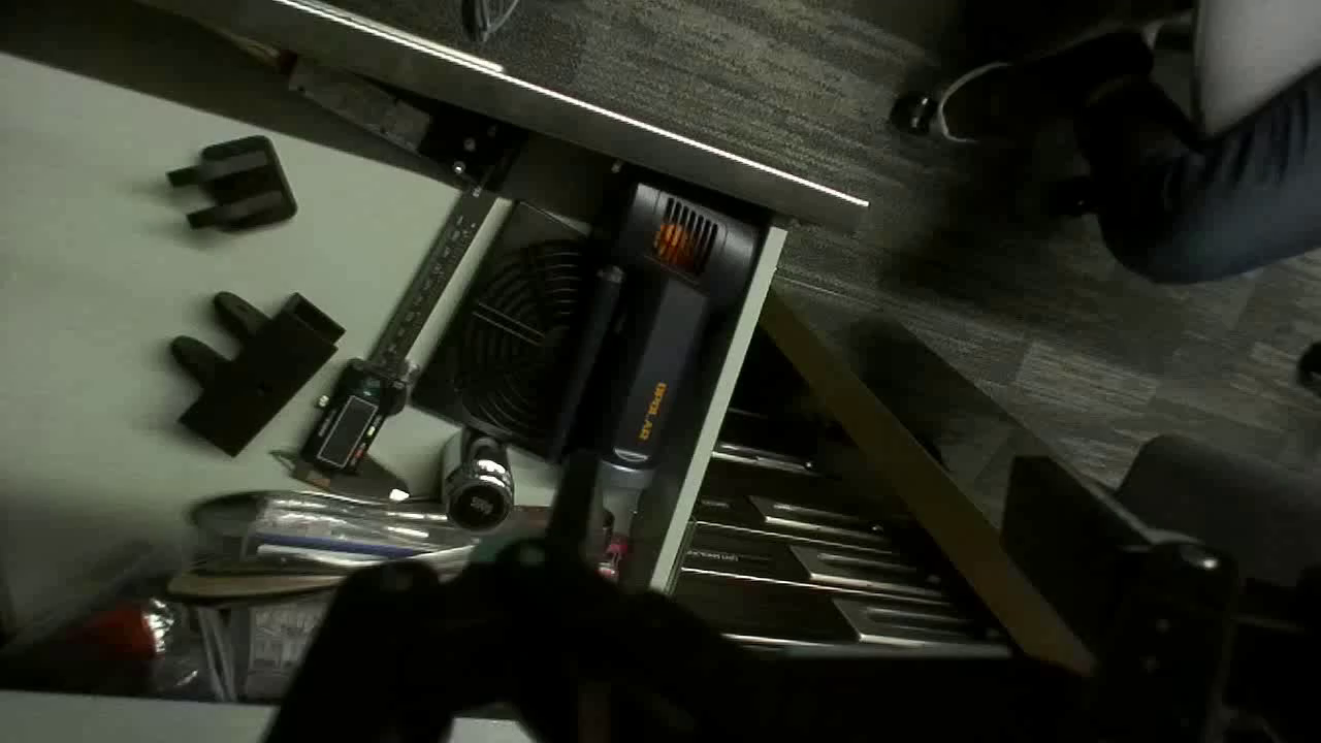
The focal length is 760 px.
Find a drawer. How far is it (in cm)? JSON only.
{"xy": [93, 268], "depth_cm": 36.2}
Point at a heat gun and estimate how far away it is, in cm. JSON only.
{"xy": [661, 362], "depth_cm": 40.1}
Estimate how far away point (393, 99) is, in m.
0.36
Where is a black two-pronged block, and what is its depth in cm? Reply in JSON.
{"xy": [258, 378], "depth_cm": 36.8}
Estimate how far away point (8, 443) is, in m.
0.38
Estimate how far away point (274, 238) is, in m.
0.38
